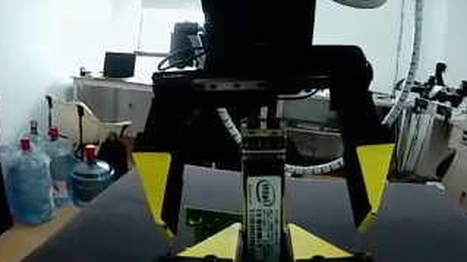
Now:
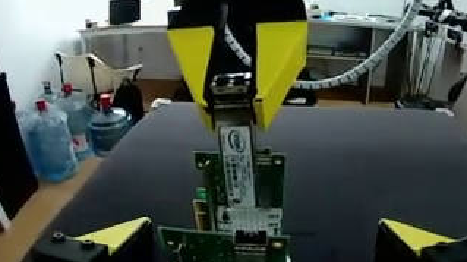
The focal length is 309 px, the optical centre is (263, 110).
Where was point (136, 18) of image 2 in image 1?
[130, 74]
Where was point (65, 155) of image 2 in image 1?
[43, 199]
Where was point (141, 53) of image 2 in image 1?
[130, 110]
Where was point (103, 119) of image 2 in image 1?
[86, 169]
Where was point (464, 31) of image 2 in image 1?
[454, 107]
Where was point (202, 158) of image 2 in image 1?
[195, 215]
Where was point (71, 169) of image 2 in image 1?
[47, 213]
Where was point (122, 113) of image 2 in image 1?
[105, 167]
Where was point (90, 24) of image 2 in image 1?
[84, 72]
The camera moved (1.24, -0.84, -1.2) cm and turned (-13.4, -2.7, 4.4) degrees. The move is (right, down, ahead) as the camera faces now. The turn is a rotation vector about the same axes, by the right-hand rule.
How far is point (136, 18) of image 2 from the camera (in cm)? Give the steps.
In image 1: (130, 74)
Lens distortion: too large to triangulate
Depth by eye ≈ 252.9 cm
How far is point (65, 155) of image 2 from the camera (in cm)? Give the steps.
In image 1: (43, 199)
Lens distortion: too large to triangulate
Depth by eye ≈ 153.5 cm
